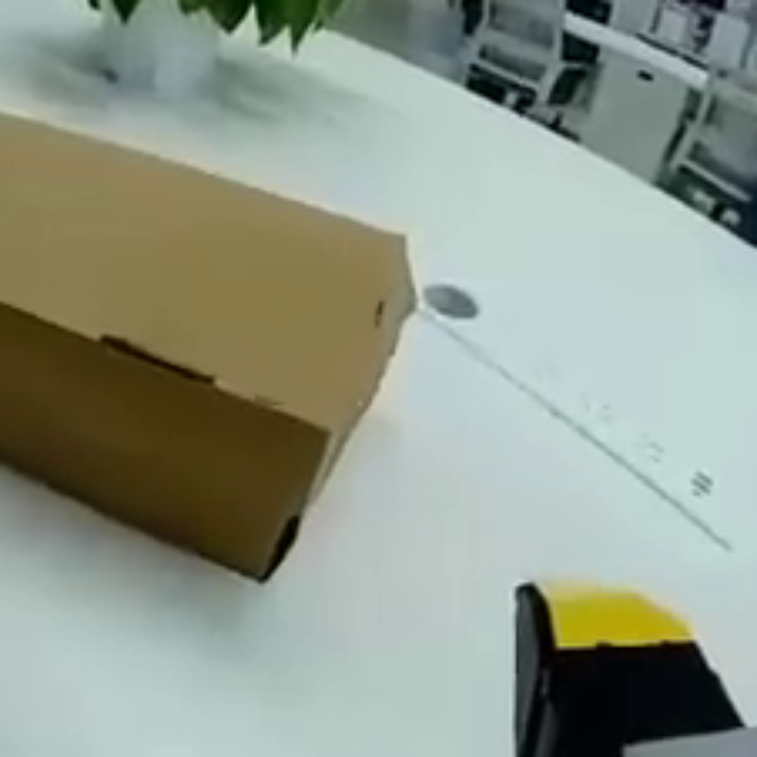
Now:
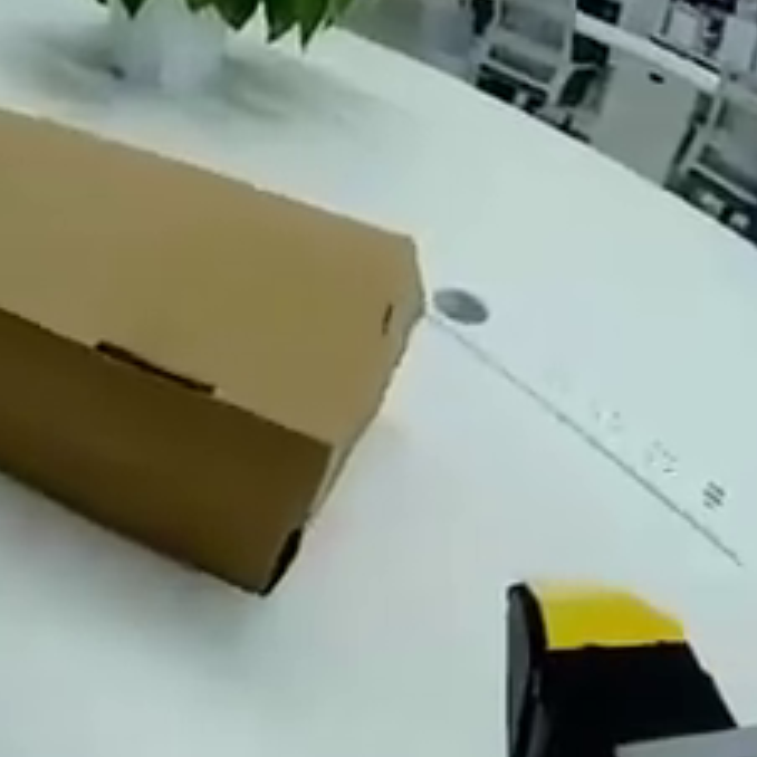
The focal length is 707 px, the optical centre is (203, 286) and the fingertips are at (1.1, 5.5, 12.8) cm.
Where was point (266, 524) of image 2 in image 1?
[265, 510]
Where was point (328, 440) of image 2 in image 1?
[325, 426]
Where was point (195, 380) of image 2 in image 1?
[196, 371]
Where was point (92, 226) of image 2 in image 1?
[92, 225]
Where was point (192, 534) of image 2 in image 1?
[195, 521]
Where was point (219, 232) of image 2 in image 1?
[216, 230]
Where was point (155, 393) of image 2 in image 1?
[157, 384]
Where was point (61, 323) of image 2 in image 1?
[66, 317]
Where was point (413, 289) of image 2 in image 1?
[404, 285]
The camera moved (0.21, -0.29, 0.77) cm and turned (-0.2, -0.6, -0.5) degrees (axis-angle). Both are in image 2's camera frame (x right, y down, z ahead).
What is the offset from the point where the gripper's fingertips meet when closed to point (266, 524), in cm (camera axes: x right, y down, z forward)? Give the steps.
Same point in image 1: (265, 510)
Lens distortion: too large to triangulate
Depth by eye ~ 22.8 cm
Right of the camera ~ 2.1 cm
Down from the camera ~ 8.0 cm
From the fingertips = (right, down, depth) - fingertips = (2.1, 8.0, 22.8) - (1.1, 5.5, 12.8) = (1.0, 2.5, 10.0) cm
Between the fingers? no
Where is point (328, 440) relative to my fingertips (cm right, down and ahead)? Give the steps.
Same point in image 1: (325, 426)
Lens distortion: too large to triangulate
Depth by eye ~ 20.0 cm
Right of the camera ~ 3.6 cm
Down from the camera ~ 4.5 cm
From the fingertips = (right, down, depth) - fingertips = (3.6, 4.5, 20.0) - (1.1, 5.5, 12.8) = (2.5, -1.0, 7.2) cm
Between the fingers? no
